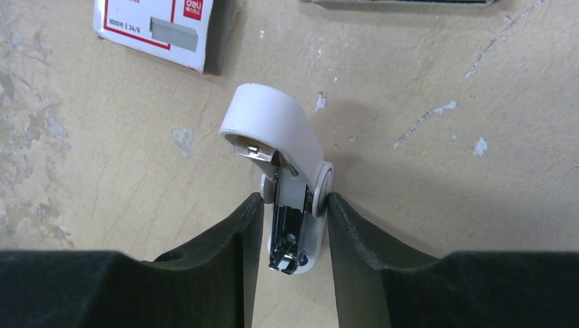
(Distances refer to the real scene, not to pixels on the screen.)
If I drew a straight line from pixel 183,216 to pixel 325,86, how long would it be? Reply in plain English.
The distance separating pixel 183,216 and pixel 325,86 is roughly 11.9 centimeters.

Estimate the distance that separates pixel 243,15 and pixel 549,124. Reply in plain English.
Going straight from pixel 243,15 to pixel 549,124 covers 13.8 centimeters.

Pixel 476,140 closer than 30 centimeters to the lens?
yes

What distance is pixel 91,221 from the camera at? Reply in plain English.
The range from the camera to pixel 91,221 is 22.7 centimeters.

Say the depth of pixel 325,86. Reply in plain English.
Relative to the camera, pixel 325,86 sits at a depth of 14.1 centimeters.

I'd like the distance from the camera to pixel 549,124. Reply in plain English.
From the look of it, pixel 549,124 is 11.3 centimeters from the camera.

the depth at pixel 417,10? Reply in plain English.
Relative to the camera, pixel 417,10 sits at a depth of 12.1 centimeters.

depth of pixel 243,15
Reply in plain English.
The distance between the lens and pixel 243,15 is 14.8 centimeters.

